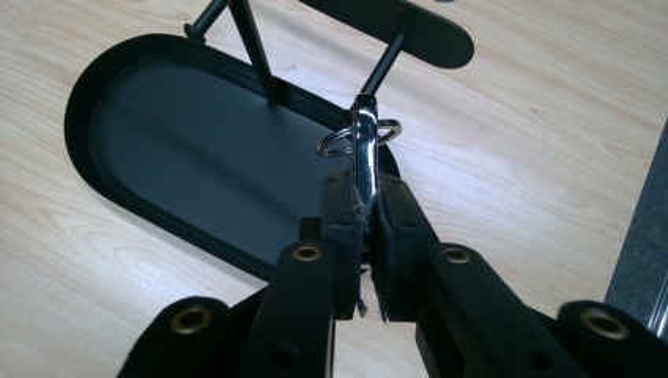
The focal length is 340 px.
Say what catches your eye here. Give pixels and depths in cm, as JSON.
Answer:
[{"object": "glossy metal clip", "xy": [363, 148], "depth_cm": 8.7}, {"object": "matt black oval tray", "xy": [158, 134], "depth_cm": 31.2}]

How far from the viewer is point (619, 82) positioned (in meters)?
0.325

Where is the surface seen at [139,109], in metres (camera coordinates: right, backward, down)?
(-0.180, -0.315, -0.073)

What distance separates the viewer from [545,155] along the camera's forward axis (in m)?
0.313

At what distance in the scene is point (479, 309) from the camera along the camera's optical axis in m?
0.058

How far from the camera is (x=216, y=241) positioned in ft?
0.974

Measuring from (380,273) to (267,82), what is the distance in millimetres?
232

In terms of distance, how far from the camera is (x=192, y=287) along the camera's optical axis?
292 millimetres

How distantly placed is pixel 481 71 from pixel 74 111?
14.73 inches

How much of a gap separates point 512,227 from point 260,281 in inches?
8.90

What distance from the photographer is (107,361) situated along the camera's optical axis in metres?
0.282

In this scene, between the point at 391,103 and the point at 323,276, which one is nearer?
the point at 323,276

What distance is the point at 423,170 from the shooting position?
1.016ft

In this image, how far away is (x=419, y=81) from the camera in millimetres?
323

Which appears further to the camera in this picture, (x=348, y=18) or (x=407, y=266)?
(x=348, y=18)

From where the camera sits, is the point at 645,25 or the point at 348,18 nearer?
the point at 348,18

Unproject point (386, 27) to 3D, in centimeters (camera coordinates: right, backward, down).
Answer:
(2.0, -12.8, -6.1)

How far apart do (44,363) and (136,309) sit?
0.082 m
